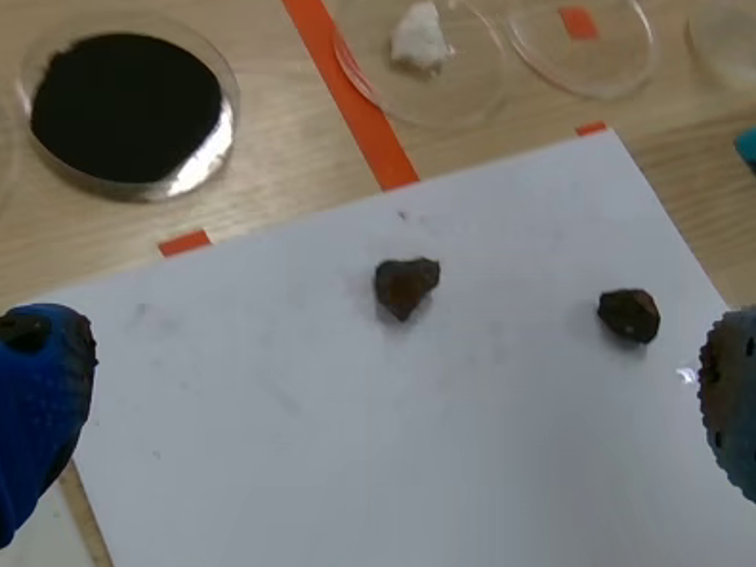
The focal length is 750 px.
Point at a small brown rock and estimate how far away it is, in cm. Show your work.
Pixel: (627, 310)
Edges: (598, 306), (659, 321)
Apparent size = sqrt((659 - 598)^2 + (321 - 306)^2) = 63 px
Real size: about 2.6 cm
Distance from the camera = focal length * real size / apparent size = 750 * 2.6 / 63 = 31.0 cm
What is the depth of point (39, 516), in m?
0.240
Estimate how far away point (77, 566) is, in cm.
23.8
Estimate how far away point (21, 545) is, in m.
0.236
